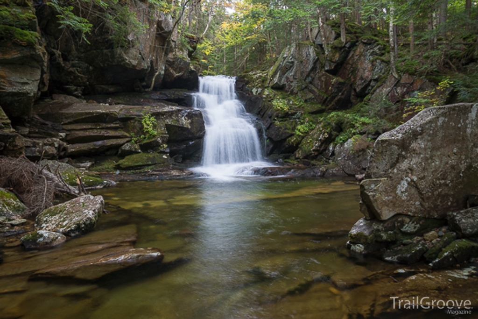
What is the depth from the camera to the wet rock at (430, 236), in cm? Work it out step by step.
Opposite edges: (423, 238), (437, 233)
Actual size across the line of sight ≈ 20.7 cm
Size in pixels = sqrt((437 - 423)^2 + (238 - 233)^2) = 15 px
Focal length ≈ 270 px
Distance from the camera = focal length * actual size / size in pixels = 270 * 20.7 / 15 = 372.6 cm
